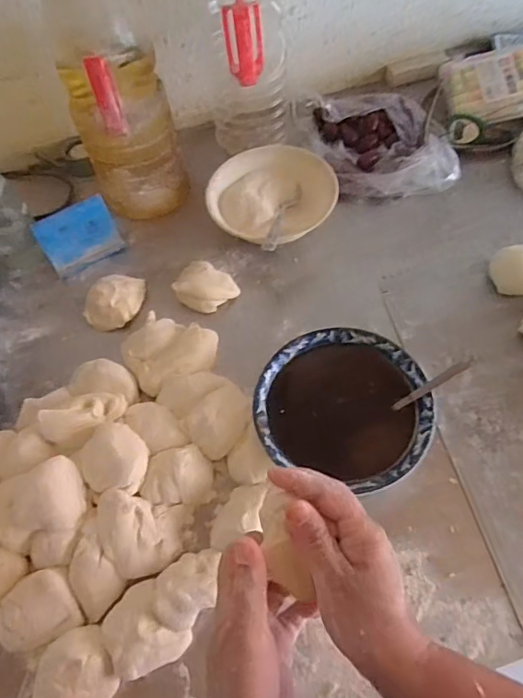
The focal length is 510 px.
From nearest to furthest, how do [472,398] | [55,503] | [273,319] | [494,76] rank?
1. [55,503]
2. [472,398]
3. [273,319]
4. [494,76]

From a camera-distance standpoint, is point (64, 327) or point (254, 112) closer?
point (64, 327)

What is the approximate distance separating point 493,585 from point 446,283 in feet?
1.13

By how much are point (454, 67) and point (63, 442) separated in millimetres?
751

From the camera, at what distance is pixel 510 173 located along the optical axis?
28.21 inches

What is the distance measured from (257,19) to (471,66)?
35.0cm

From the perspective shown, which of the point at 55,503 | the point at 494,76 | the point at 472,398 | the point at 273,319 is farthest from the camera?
the point at 494,76

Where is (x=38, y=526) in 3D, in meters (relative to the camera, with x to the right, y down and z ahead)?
(-0.208, 0.165, 0.477)

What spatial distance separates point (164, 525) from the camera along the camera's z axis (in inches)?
19.66

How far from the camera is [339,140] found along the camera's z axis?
2.501 feet

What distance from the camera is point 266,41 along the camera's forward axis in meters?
0.65

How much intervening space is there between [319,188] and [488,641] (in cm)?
54.0

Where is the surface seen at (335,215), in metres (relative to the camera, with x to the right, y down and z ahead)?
(0.100, -0.180, 0.693)

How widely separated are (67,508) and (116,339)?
0.736 ft

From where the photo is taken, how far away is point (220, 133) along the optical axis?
78.6cm

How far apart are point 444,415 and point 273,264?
0.938ft

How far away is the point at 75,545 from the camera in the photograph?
483 mm

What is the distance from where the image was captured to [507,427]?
54.0 centimetres

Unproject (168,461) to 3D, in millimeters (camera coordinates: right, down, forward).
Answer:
(-92, 111, 505)

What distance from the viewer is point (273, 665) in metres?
0.30

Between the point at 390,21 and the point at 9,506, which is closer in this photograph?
the point at 9,506

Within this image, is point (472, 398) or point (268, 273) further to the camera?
point (268, 273)

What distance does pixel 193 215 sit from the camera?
73.9 cm
